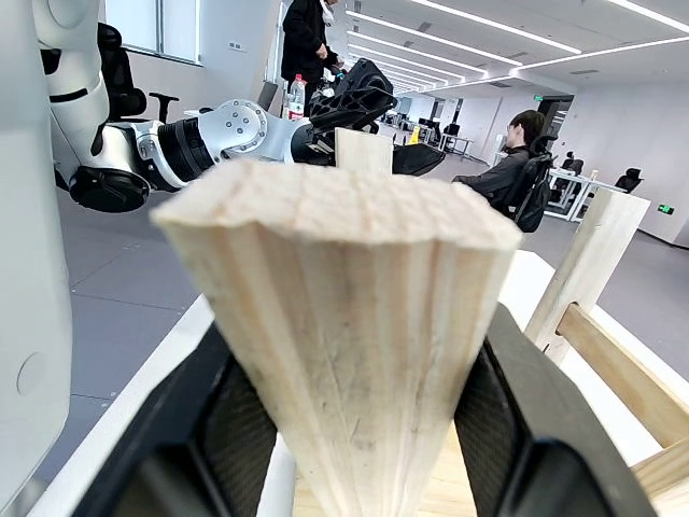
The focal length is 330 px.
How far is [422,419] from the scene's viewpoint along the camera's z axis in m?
0.071

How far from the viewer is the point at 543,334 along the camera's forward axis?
257 millimetres

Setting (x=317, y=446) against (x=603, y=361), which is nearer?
(x=317, y=446)

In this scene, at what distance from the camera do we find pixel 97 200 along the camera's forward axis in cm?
34.7

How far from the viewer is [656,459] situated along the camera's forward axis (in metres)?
0.171

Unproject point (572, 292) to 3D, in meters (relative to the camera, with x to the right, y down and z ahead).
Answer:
(0.156, 0.014, 0.240)

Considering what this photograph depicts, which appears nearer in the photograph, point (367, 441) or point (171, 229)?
point (171, 229)

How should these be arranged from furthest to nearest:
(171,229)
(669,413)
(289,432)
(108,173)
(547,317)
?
(108,173)
(547,317)
(669,413)
(289,432)
(171,229)

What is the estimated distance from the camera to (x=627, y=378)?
0.203 m

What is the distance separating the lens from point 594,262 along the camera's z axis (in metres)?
0.229

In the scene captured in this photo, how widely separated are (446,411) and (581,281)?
0.218 meters

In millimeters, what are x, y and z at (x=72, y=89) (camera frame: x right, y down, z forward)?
(-248, -160, 282)

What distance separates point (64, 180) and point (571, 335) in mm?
499

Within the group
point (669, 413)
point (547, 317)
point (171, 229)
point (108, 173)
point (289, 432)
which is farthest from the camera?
point (108, 173)

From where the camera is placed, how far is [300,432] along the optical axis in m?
0.072

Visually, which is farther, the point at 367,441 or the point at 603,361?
the point at 603,361

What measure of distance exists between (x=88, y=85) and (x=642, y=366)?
480 mm

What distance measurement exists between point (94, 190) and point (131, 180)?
0.037 meters

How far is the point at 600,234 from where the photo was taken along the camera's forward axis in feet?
0.720

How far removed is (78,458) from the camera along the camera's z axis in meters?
0.228

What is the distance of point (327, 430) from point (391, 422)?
0.014m

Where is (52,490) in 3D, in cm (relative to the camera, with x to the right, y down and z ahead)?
(-19.9, 14.1, 20.9)

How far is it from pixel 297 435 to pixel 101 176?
15.22 inches
